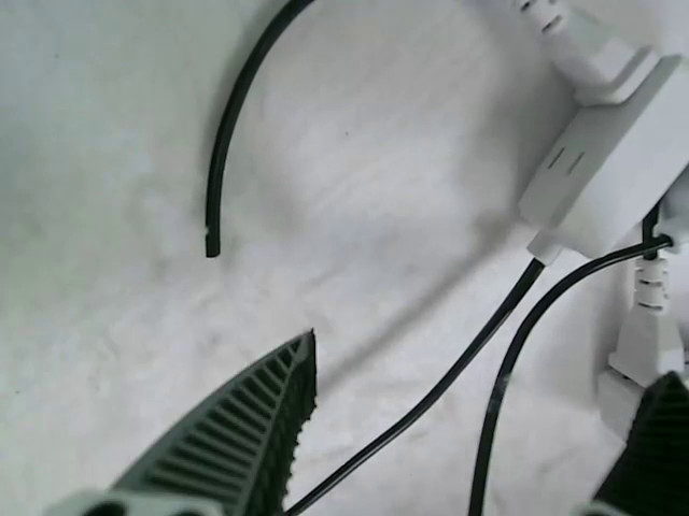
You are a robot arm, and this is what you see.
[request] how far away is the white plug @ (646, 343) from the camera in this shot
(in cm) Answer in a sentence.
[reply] In this image, the depth of the white plug @ (646, 343) is roughly 14.9 cm.
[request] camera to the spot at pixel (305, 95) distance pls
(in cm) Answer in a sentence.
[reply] From where the picture was taken, the spot at pixel (305, 95) is about 14.4 cm away.
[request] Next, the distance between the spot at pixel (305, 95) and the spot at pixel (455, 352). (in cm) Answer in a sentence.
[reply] The segment joining the spot at pixel (305, 95) and the spot at pixel (455, 352) has a length of 9.8 cm.
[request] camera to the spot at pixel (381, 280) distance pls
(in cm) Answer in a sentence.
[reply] The spot at pixel (381, 280) is at a depth of 16.3 cm.
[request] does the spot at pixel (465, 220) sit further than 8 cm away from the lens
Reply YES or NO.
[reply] YES.
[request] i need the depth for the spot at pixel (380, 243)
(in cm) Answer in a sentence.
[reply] Along the camera's viewing axis, the spot at pixel (380, 243) is 15.9 cm out.
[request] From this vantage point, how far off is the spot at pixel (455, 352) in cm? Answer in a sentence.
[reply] In camera coordinates, the spot at pixel (455, 352) has a depth of 16.8 cm.
